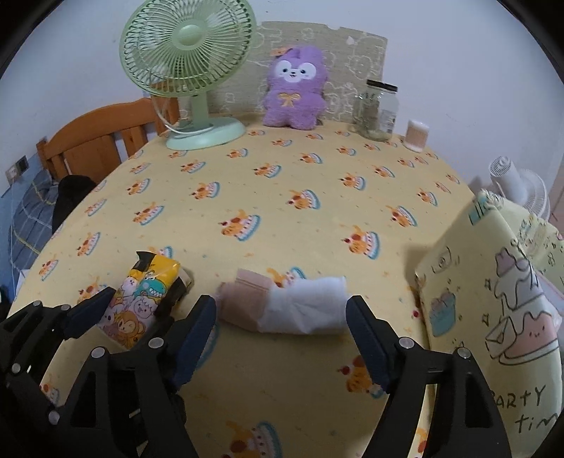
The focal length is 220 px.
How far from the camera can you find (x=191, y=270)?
16.8 cm

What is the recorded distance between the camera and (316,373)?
4.54 inches

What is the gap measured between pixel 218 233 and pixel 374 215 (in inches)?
6.52

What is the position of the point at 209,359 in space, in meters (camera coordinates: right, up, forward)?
(-0.045, -0.075, 0.119)

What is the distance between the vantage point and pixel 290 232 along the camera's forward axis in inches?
7.96

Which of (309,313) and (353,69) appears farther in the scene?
(353,69)

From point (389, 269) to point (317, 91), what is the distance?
414 mm

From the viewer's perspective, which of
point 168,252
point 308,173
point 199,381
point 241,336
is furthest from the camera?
point 308,173

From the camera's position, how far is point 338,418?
0.094 meters

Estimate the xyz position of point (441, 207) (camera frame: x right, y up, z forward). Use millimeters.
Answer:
(232, 51, 247)

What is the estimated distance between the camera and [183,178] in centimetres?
27.5

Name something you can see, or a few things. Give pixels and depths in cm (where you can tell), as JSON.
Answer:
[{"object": "green fan", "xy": [190, 81], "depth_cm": 24.8}, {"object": "purple plush", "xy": [294, 88], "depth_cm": 37.4}, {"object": "small cup", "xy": [416, 135], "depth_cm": 38.9}, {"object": "yellow party gift bag", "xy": [494, 299]}, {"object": "glass jar", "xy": [377, 109]}]

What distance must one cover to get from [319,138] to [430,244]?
0.301 meters

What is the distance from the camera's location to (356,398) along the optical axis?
102mm

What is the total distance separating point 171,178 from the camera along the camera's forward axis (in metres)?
0.275

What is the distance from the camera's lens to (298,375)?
0.377 ft

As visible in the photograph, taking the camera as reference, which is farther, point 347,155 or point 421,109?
point 421,109

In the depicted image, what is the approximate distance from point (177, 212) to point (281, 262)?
0.133 metres
